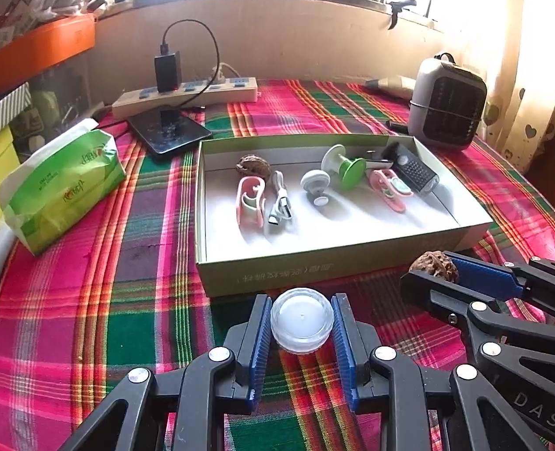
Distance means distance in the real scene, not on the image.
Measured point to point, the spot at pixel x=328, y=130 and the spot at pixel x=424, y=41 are 48.7 centimetres apart.
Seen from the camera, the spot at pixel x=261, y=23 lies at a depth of 45.5 centimetres.
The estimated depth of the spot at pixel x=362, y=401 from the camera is 6.2 centimetres.
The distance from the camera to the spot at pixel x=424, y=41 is 50.2 centimetres.
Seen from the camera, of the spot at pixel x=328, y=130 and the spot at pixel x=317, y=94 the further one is the spot at pixel x=317, y=94.
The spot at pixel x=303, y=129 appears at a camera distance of 34.6 centimetres.
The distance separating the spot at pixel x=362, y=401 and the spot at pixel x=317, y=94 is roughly 50.5 centimetres.
